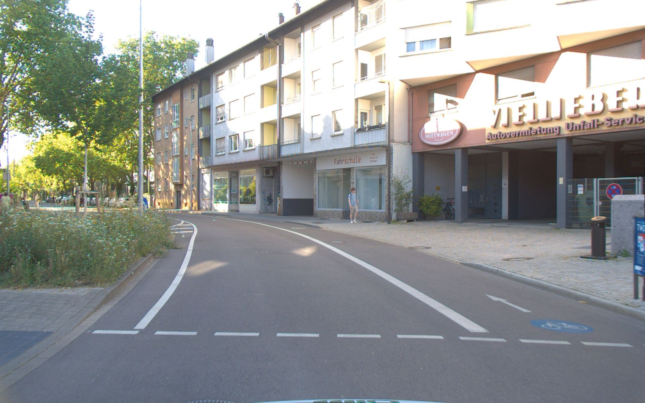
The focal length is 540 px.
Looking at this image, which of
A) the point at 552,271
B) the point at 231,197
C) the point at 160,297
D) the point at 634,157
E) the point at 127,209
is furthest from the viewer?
the point at 231,197

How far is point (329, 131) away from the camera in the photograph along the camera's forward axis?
112 ft

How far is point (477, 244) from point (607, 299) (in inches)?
342

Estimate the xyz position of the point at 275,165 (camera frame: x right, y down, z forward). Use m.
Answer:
(-4.09, -2.44, 42.68)

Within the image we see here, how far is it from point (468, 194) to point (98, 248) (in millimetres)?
20482

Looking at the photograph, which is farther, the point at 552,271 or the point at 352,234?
the point at 352,234

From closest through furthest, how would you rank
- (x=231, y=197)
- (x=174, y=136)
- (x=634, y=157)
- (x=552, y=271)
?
(x=552, y=271) < (x=634, y=157) < (x=231, y=197) < (x=174, y=136)

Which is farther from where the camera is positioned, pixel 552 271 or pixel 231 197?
pixel 231 197

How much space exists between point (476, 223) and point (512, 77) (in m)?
6.53

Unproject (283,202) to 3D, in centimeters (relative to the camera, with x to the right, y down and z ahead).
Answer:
(-322, 27, 3915)

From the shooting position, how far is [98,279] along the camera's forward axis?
8663 millimetres

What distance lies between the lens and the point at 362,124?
104 feet

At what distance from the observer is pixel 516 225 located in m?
23.5

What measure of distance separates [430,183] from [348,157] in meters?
5.16

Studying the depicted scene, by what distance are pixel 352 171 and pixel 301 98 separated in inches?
303

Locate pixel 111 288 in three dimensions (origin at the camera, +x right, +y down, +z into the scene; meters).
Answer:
(-3.43, 1.37, 8.61)

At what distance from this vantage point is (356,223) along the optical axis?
2807cm

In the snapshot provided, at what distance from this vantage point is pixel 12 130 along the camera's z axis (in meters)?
69.1

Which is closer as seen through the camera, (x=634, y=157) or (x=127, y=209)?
(x=127, y=209)

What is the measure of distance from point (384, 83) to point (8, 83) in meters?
57.9

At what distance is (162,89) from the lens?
209 ft

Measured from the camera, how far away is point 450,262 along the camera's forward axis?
14.6 m

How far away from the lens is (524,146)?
1066 inches
